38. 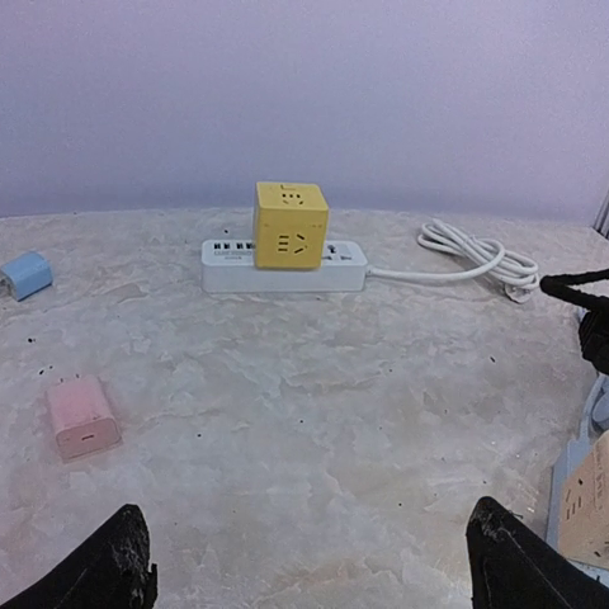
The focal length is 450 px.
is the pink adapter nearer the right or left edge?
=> left
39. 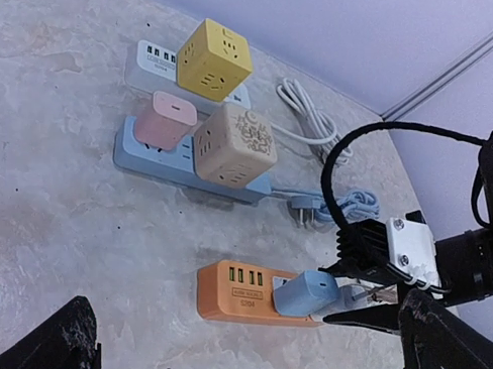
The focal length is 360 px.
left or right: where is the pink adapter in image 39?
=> left
